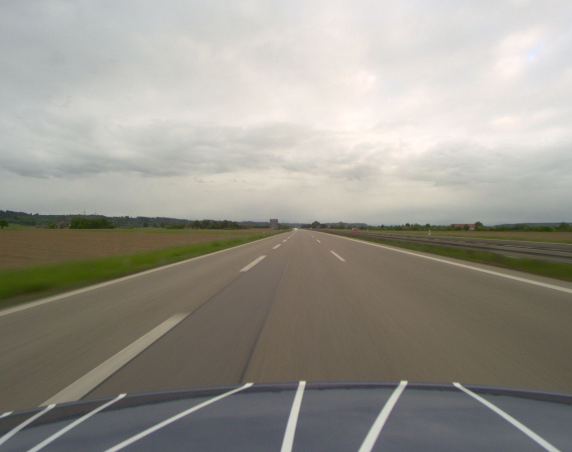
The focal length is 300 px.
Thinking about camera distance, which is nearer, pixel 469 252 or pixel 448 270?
pixel 448 270

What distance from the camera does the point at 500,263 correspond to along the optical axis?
1092cm

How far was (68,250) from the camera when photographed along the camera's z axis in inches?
1474

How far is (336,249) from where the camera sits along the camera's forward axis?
20.5m

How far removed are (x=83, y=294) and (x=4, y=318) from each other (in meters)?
2.22

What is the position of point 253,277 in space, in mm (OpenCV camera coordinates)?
(-1071, 1761, 10319)

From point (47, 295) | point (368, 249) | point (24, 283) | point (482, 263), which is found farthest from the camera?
point (368, 249)

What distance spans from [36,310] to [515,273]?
13.0 metres

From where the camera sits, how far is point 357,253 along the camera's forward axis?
56.9 feet

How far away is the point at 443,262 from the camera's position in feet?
40.6

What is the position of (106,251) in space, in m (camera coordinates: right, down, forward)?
(-21.31, 3.03, 37.38)

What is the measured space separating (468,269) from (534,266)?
1884 mm

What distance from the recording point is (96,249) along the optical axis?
3998cm

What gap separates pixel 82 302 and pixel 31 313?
3.25ft

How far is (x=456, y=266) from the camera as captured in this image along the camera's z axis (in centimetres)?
1095

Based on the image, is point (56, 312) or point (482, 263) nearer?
point (56, 312)

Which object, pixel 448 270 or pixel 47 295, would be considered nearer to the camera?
pixel 47 295

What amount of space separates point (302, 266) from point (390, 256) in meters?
5.59

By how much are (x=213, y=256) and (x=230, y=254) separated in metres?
1.37

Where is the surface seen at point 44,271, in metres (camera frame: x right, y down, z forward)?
(-7.89, 1.50, 10.34)

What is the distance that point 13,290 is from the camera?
7.56 metres

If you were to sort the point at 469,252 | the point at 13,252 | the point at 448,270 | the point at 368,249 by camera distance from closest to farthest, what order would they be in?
the point at 448,270, the point at 469,252, the point at 368,249, the point at 13,252

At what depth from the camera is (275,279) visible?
989cm
